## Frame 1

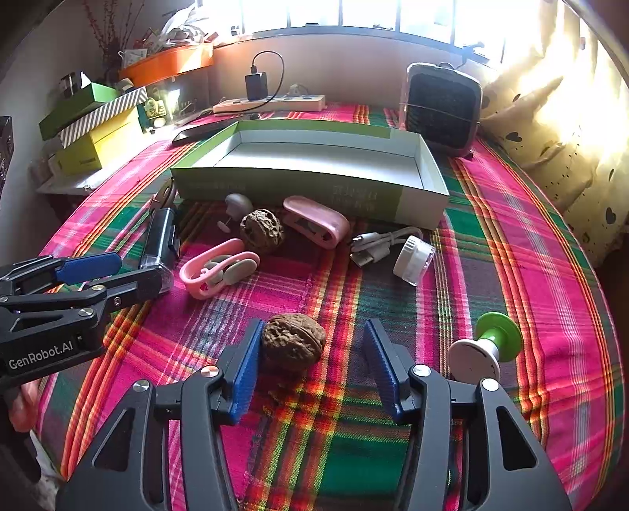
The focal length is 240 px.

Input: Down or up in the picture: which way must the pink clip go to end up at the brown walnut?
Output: Down
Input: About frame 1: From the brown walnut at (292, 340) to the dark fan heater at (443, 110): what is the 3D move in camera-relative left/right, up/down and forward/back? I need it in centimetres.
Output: Right by 18.6 centimetres, up by 24.1 centimetres, forward by 14.2 centimetres
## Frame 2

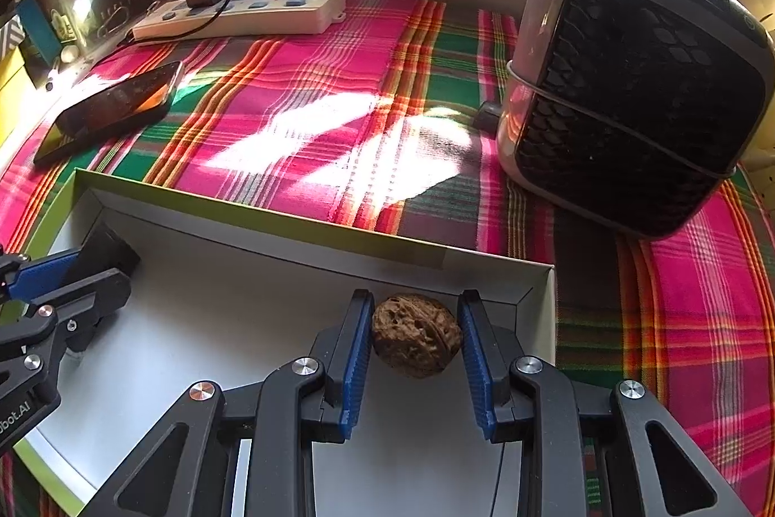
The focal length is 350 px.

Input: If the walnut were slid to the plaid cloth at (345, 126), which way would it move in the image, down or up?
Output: Up
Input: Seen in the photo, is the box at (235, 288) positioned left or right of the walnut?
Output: Left
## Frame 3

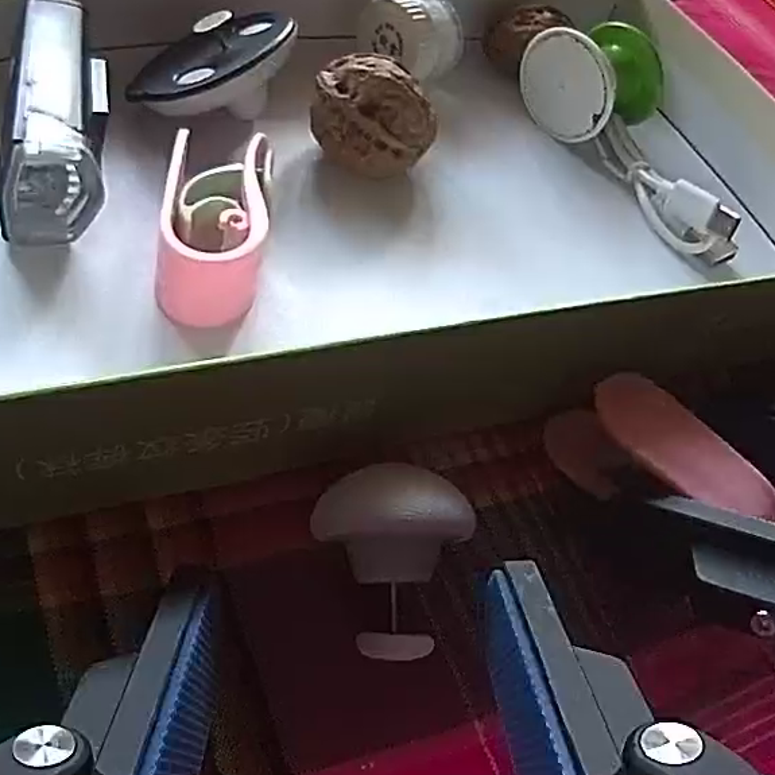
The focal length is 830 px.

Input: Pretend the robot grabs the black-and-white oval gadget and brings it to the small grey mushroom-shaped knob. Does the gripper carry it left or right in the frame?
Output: Right
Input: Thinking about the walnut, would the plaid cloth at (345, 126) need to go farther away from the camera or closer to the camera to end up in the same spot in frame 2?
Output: Closer
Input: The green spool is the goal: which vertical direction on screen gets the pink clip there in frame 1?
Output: Down
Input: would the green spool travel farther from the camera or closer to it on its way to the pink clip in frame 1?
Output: Farther
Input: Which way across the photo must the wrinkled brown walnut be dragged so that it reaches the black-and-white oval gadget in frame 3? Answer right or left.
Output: Left
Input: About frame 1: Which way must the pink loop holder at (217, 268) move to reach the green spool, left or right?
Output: Right
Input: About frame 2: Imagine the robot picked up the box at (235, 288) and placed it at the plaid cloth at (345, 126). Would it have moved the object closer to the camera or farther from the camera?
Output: Farther
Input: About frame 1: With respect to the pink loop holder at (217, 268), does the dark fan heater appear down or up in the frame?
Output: Up
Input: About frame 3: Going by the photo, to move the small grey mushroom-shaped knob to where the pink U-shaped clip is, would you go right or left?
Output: Left
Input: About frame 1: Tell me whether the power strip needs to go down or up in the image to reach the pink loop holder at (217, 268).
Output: Down
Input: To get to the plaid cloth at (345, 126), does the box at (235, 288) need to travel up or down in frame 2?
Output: Up
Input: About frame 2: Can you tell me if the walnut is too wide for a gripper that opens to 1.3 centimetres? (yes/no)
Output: Yes
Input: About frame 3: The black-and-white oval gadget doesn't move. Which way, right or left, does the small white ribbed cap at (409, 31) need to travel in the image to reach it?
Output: Left
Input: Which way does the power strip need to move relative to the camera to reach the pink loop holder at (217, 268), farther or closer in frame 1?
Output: Closer
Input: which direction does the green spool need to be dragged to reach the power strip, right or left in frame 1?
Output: Left
